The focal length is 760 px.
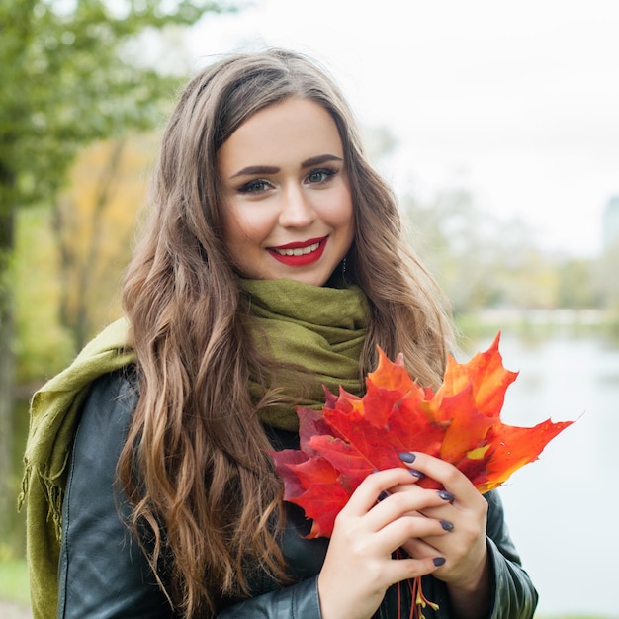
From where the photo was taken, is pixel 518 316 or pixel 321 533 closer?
pixel 321 533

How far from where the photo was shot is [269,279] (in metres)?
1.72

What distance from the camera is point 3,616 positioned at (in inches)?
193

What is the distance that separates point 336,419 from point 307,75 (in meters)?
0.83

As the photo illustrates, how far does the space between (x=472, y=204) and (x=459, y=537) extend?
18251mm

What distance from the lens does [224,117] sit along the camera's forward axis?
167 cm

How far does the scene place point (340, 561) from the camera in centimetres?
131

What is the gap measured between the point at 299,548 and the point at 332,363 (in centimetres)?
42

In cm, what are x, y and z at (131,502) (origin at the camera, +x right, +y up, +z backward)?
(-35, -38, -147)

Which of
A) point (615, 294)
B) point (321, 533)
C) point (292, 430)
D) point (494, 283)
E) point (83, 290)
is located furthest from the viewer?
point (83, 290)

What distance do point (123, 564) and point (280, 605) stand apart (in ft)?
1.02

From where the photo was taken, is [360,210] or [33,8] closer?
[360,210]

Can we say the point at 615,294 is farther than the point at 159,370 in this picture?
Yes

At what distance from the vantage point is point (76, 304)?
2242 cm

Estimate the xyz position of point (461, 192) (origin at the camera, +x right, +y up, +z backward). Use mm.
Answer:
(3841, 2965, -19109)

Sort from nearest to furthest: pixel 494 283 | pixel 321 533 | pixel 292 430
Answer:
pixel 321 533
pixel 292 430
pixel 494 283

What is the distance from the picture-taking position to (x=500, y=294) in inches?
626

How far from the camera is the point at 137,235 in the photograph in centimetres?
212

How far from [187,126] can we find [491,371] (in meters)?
0.89

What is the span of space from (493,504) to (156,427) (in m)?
0.87

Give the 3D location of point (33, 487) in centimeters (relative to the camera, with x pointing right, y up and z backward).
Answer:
(-59, -38, -161)

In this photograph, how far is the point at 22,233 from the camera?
15.9 meters

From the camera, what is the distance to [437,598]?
157cm
